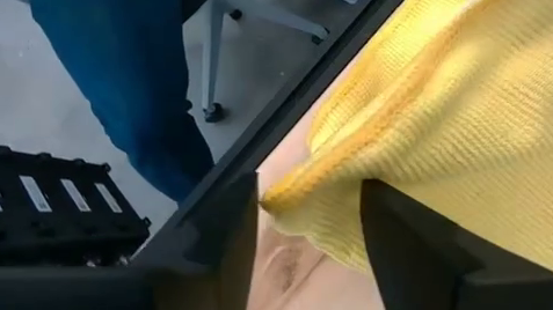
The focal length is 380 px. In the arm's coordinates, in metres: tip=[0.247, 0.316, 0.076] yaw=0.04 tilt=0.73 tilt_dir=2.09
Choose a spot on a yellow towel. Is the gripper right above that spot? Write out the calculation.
Yellow towel: pixel (485, 109)
Where the gripper would land: (312, 187)
Error right in the image ≈ 0.050 m
Error up in the image ≈ 0.023 m
Image right, in the arm's axes = (cos(yaw), sin(yaw)) = (cos(0.04), sin(0.04)) = (0.999, 0.040)
Image up, in the arm's axes = (-sin(yaw), cos(yaw)) = (-0.040, 0.999)
Move = error right · image right + error up · image up = 0.050 · (0.999, 0.040) + 0.023 · (-0.040, 0.999) = (0.049, 0.025) m
New position = tip + move = (0.247, 0.316) + (0.049, 0.025) = (0.296, 0.341) m
Length of the move = √(0.049² + 0.025²) = 0.055 m
Lined up (within 0.02 m)? 0.055 ≥ 0.02, so no
